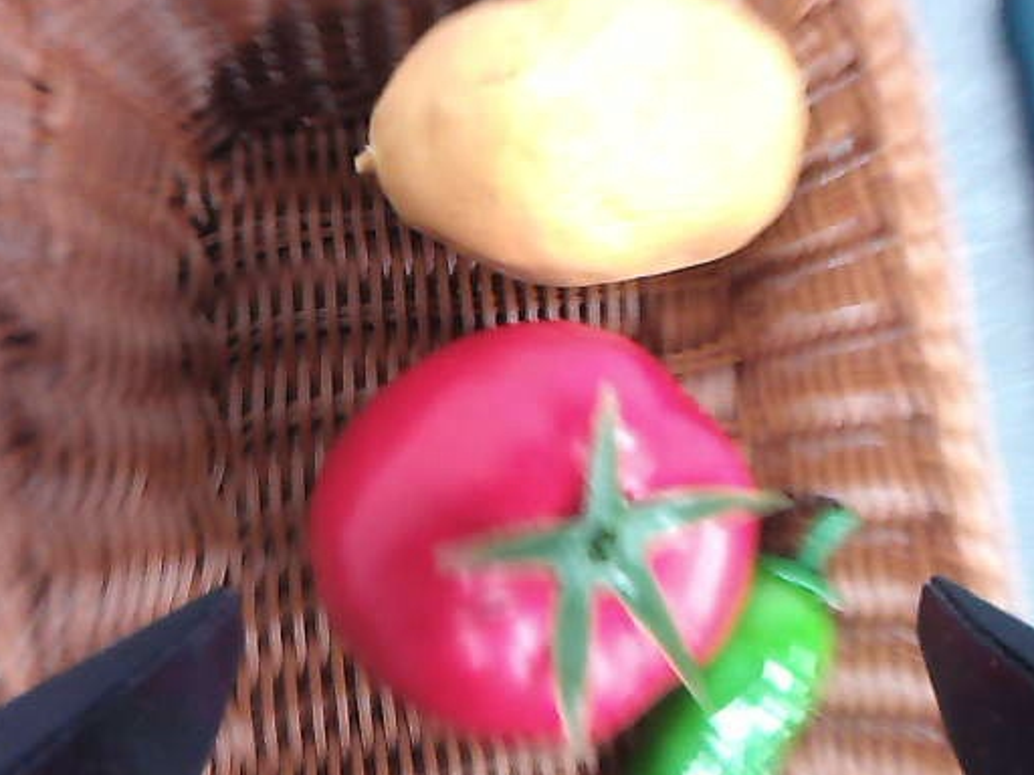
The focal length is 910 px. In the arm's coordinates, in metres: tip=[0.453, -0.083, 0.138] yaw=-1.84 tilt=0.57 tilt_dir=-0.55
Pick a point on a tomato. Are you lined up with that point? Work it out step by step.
Tomato: pixel (520, 531)
Spot straight below the gripper: (561, 600)
Gap right in the picture ≈ -0.007 m
Gap up in the picture ≈ 0.011 m
Picture right, in the arm's axes = (cos(yaw), sin(yaw)) = (cos(-1.84), sin(-1.84)) = (-0.266, -0.964)
Picture up, in the arm's axes = (-sin(yaw), cos(yaw)) = (0.964, -0.266)
Move = gap right × picture right + gap up × picture up = -0.007 × (-0.266, -0.964) + 0.011 × (0.964, -0.266) = (0.012, 0.004) m
Goal = tip + move = (0.453, -0.083) + (0.012, 0.004) = (0.465, -0.079) m
Distance to move = √(0.012² + 0.004²) = 0.013 m
Lined up (within 0.02 m)? 0.013 < 0.02, so yes
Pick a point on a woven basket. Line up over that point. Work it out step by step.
Woven basket: pixel (108, 307)
Spot straight below the gripper: (561, 600)
Gap right in the picture ≈ -0.086 m
Gap up in the picture ≈ 0.057 m
Picture right, in the arm's axes = (cos(yaw), sin(yaw)) = (cos(-1.84), sin(-1.84)) = (-0.266, -0.964)
Picture up, in the arm's axes = (-sin(yaw), cos(yaw)) = (0.964, -0.266)
Move = gap right × picture right + gap up × picture up = -0.086 × (-0.266, -0.964) + 0.057 × (0.964, -0.266) = (0.078, 0.068) m
Goal = tip + move = (0.453, -0.083) + (0.078, 0.068) = (0.531, -0.015) m
Distance to move = √(0.078² + 0.068²) = 0.103 m
Lined up to begin with (within 0.02 m)? 0.103 ≥ 0.02, so no
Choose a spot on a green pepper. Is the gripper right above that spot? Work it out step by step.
Green pepper: pixel (732, 721)
Spot straight below the gripper: (561, 600)
Gap right in the picture ≈ 0.043 m
Gap up in the picture ≈ -0.028 m
Picture right, in the arm's axes = (cos(yaw), sin(yaw)) = (cos(-1.84), sin(-1.84)) = (-0.266, -0.964)
Picture up, in the arm's axes = (-sin(yaw), cos(yaw)) = (0.964, -0.266)
Move = gap right × picture right + gap up × picture up = 0.043 × (-0.266, -0.964) + (-0.028) × (0.964, -0.266) = (-0.038, -0.034) m
Goal = tip + move = (0.453, -0.083) + (-0.038, -0.034) = (0.415, -0.117) m
Distance to move = √((-0.038)² + (-0.034)²) = 0.051 m
Lined up (within 0.02 m)? 0.051 ≥ 0.02, so no
